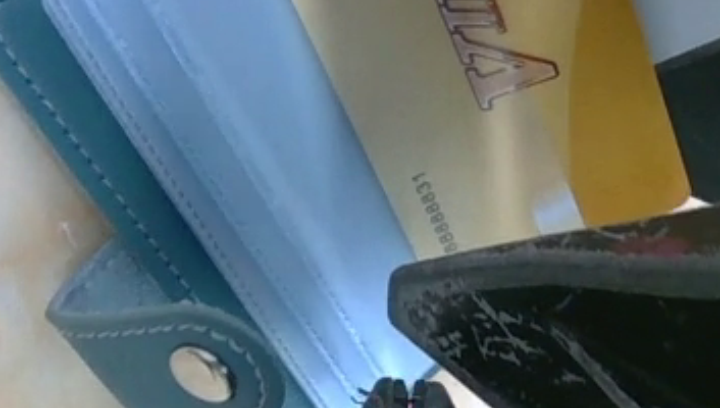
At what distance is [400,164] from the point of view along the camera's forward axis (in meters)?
0.16

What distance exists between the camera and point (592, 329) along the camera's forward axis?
0.11m

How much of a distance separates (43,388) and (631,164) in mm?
113

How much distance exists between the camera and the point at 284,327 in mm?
155

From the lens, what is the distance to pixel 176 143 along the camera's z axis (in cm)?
14.3

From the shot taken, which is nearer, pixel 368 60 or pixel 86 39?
pixel 86 39

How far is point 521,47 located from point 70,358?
95mm

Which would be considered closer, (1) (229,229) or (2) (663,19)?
(1) (229,229)

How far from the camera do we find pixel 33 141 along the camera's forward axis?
139mm

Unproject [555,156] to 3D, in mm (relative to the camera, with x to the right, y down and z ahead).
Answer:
(37, -9, 166)

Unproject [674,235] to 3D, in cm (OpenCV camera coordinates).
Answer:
(3.4, 0.3, 9.2)

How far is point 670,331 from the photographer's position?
9.8 cm

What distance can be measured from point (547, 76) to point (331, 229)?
4.9 centimetres

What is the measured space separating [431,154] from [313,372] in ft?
0.15

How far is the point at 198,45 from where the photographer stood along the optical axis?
143mm

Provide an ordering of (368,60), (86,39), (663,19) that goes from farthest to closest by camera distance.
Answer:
(663,19)
(368,60)
(86,39)

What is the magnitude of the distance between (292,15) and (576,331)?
7.3cm

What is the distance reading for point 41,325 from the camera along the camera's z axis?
142 mm

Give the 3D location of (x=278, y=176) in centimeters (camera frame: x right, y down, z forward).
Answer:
(-1.4, -0.4, 15.1)

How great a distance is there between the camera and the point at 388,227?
0.16 meters

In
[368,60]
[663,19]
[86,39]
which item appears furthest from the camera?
[663,19]

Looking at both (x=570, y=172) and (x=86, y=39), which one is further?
(x=570, y=172)

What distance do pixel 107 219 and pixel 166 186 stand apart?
0.037ft
